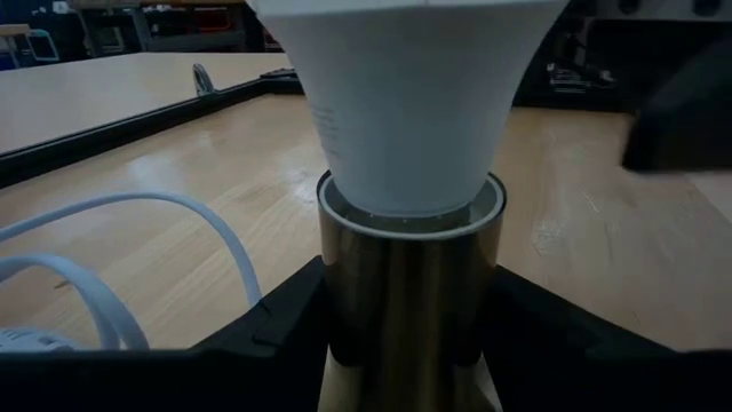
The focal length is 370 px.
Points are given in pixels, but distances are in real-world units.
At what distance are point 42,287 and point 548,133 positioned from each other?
1.224 ft

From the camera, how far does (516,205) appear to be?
0.22m

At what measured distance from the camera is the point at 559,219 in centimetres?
20.6

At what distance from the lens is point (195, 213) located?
8.58 inches

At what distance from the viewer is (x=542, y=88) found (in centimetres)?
42.5

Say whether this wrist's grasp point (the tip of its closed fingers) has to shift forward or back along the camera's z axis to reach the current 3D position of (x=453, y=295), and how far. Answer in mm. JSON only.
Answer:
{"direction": "back", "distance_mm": 37}

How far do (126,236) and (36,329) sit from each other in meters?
0.06

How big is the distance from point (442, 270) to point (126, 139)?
1.264ft

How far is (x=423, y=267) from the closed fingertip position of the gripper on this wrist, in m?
0.04

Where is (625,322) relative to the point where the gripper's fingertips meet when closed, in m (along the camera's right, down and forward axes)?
(0.087, 0.024, 0.030)

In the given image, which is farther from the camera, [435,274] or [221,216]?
[221,216]

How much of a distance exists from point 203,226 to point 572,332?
0.19 m

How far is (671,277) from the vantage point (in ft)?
0.53

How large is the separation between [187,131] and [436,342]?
372 millimetres

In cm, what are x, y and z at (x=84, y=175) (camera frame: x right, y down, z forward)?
(-21.2, -2.4, 27.2)

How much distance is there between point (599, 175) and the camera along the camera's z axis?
0.26 m

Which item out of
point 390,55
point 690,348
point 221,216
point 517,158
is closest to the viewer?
point 390,55

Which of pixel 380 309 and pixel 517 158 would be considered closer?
pixel 380 309

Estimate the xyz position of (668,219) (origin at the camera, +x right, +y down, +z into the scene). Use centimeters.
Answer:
(16.5, 0.6, 20.2)

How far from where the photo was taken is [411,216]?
70 mm

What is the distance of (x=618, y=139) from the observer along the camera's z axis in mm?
322

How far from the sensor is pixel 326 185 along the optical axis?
3.15 inches

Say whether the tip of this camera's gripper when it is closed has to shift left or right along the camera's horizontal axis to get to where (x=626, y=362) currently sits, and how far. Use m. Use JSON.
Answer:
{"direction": "right", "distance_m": 0.025}

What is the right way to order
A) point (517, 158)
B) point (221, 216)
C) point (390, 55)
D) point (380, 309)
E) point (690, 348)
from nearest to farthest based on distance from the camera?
point (390, 55) → point (380, 309) → point (690, 348) → point (221, 216) → point (517, 158)

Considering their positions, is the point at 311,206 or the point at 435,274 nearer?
the point at 435,274

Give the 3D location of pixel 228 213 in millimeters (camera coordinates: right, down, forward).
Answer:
(-83, 3, 217)

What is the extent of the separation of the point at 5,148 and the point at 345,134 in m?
0.42
